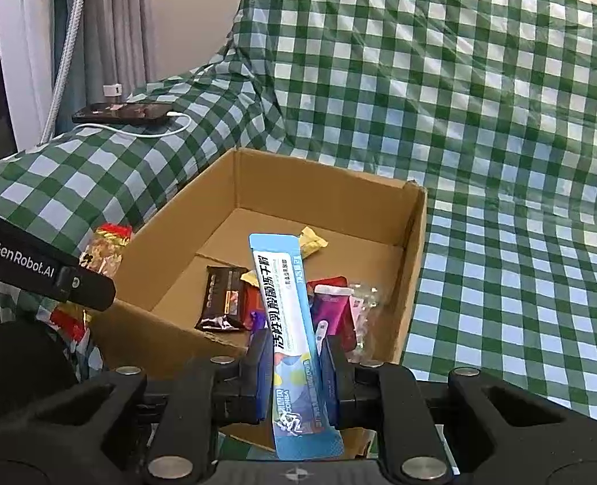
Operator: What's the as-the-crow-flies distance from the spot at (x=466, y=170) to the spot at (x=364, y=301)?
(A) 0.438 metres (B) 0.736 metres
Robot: A
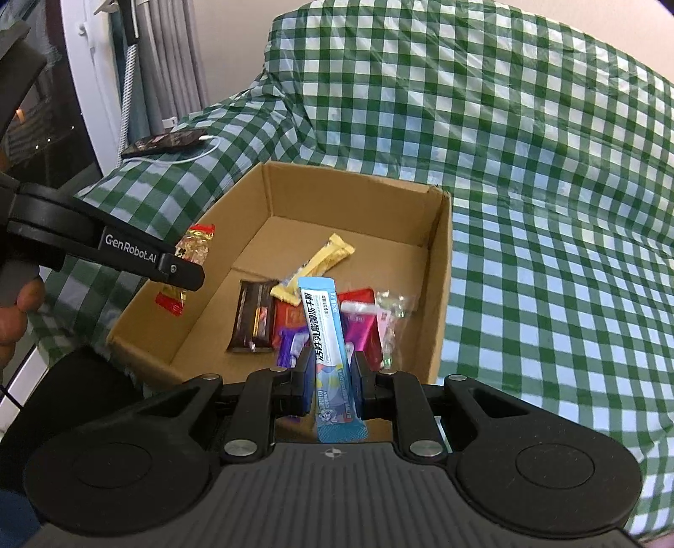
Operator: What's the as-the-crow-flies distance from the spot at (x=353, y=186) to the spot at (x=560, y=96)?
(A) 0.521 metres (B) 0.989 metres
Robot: A
